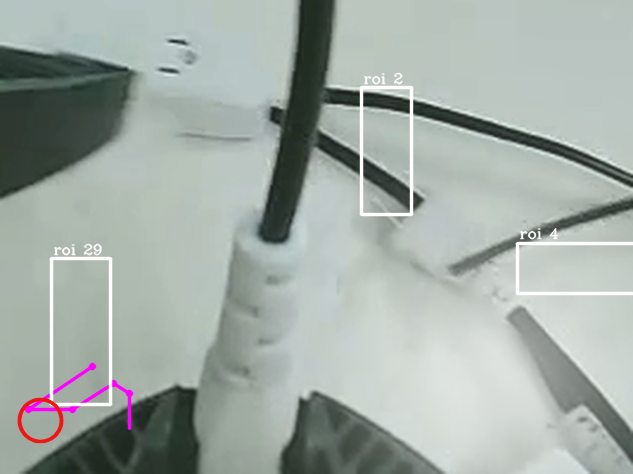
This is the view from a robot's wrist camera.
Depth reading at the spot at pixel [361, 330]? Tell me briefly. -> Around 28 centimeters.
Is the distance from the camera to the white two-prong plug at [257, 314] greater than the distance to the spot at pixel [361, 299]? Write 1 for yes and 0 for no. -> 0
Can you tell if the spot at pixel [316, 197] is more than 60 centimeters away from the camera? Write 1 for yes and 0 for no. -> 0
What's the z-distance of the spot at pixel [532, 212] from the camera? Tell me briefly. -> About 30 centimeters.
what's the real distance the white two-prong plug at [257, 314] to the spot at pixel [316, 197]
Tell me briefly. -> Roughly 19 centimeters.
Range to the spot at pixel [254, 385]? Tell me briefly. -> It's 12 centimeters away.
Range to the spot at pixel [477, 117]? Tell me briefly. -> 32 centimeters.
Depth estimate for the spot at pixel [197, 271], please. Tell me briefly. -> It's roughly 29 centimeters from the lens.
